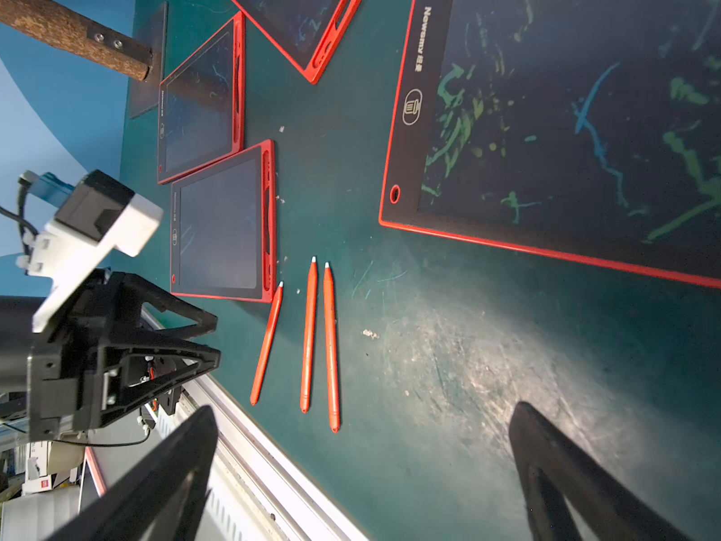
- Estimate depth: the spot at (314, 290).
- Its depth is about 0.248 m.
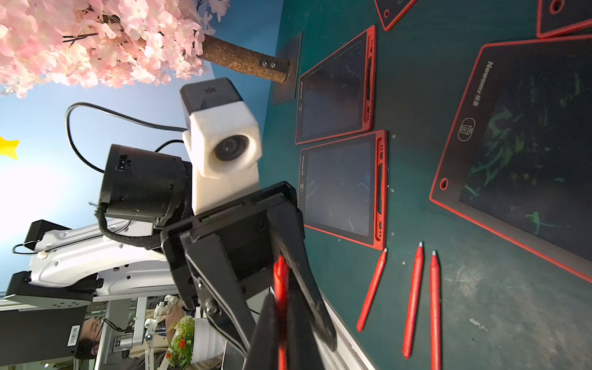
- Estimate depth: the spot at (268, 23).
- Its depth is about 0.684 m.
